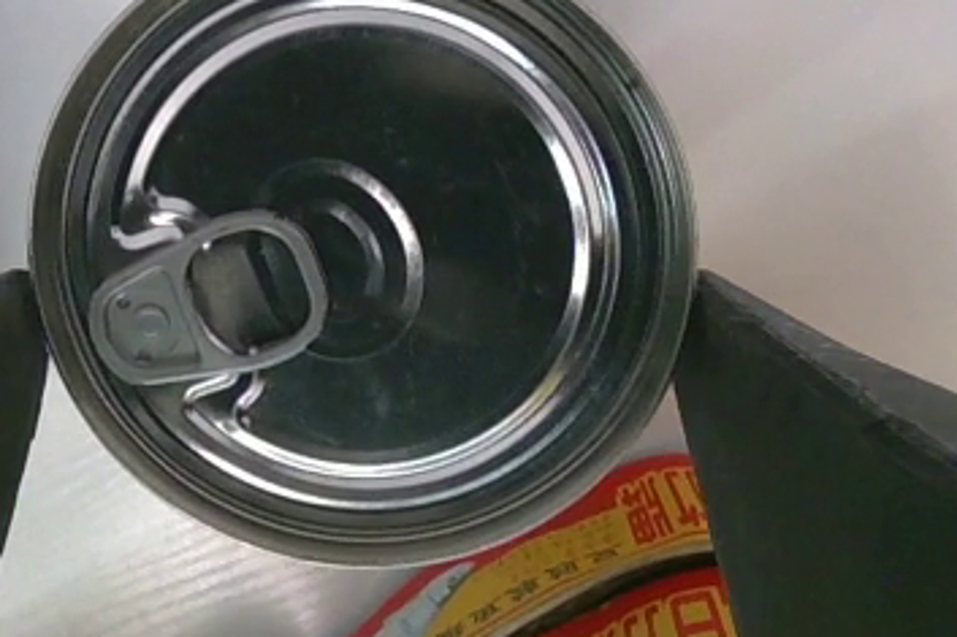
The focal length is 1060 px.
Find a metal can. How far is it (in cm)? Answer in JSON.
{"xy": [364, 242], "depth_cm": 14.0}
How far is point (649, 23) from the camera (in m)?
0.236
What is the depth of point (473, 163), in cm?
13.6
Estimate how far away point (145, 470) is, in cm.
14.4
